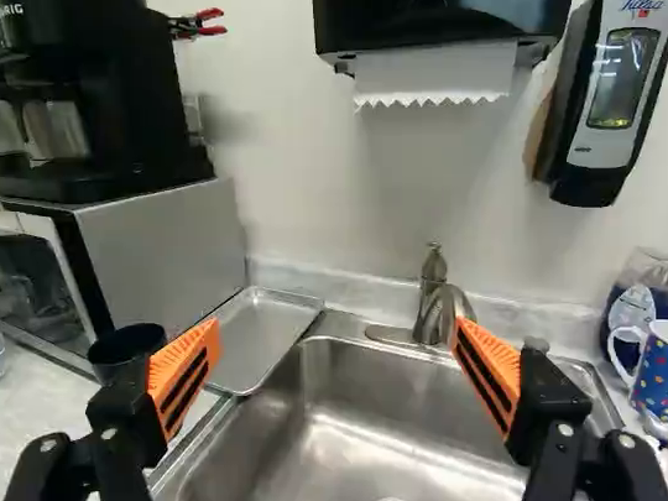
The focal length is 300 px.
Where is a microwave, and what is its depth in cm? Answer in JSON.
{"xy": [161, 260], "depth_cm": 55.5}
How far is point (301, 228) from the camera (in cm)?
77.0
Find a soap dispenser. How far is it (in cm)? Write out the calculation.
Position in the image: (619, 85)
Opposite edges: (557, 70), (656, 103)
Size in the image = sqrt((656 - 557)**2 + (103 - 70)**2) = 104 px
Real size ~ 14.2 cm
Distance = focal length * real size / size in the image = 300 * 14.2 / 104 = 41.0 cm
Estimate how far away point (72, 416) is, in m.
0.480
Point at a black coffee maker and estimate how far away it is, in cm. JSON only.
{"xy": [89, 85], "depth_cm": 48.0}
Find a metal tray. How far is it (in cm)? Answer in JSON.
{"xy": [260, 340], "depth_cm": 65.4}
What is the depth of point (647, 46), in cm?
36.9
